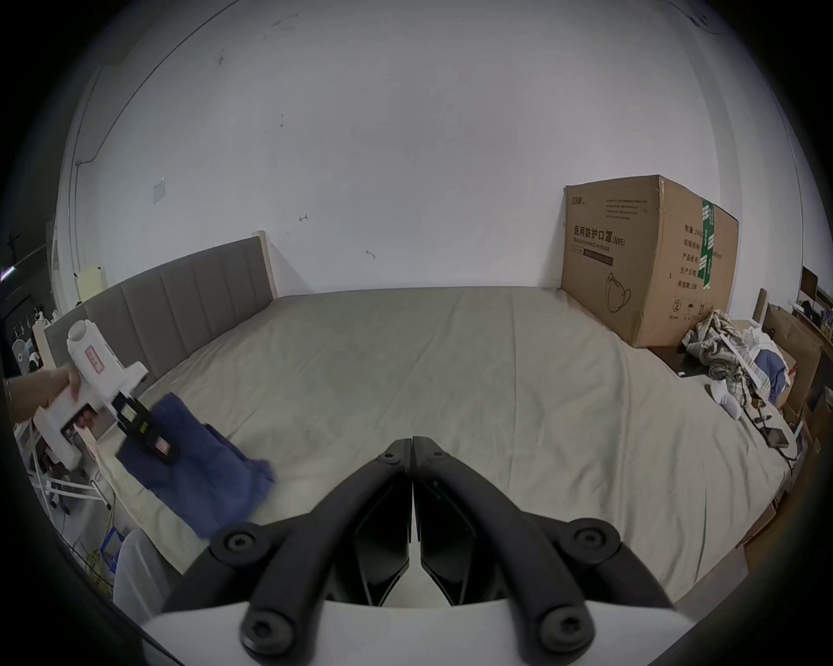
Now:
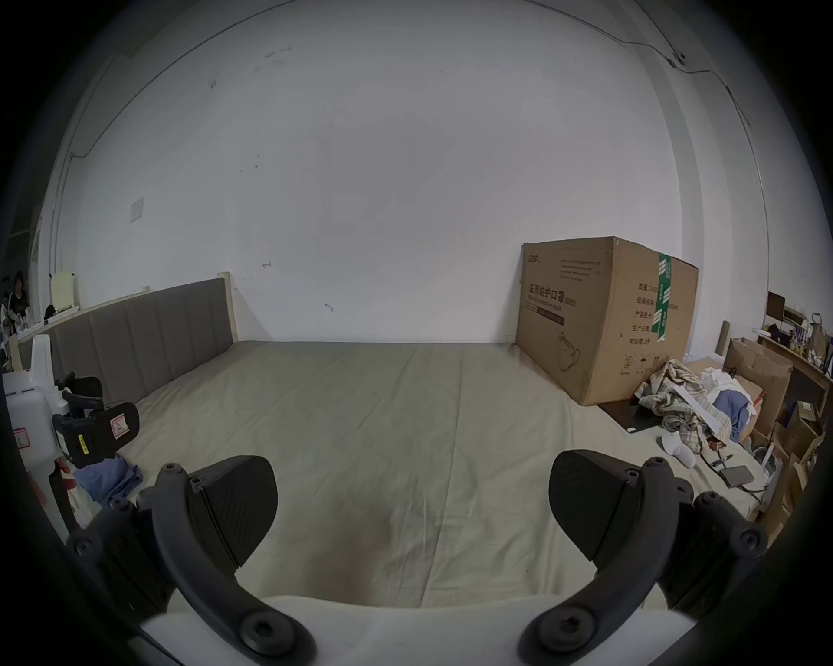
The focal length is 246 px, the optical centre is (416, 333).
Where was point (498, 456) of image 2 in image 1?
[560, 387]
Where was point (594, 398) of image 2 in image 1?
[645, 341]
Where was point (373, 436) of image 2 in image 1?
[432, 369]
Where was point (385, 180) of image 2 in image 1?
[420, 125]
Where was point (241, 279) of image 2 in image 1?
[277, 235]
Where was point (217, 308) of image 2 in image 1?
[255, 266]
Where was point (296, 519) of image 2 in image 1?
[357, 456]
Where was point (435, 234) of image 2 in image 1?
[476, 176]
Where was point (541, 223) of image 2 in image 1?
[582, 166]
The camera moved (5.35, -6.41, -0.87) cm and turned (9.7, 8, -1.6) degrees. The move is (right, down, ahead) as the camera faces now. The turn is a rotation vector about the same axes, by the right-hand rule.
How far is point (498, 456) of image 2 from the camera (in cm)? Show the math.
Match in image 1: (560, 387)
Lens distortion: too large to triangulate
Estimated depth ≈ 45.3 cm
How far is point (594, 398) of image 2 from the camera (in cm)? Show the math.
Match in image 1: (645, 341)
Lens distortion: too large to triangulate
Estimated depth ≈ 60.7 cm
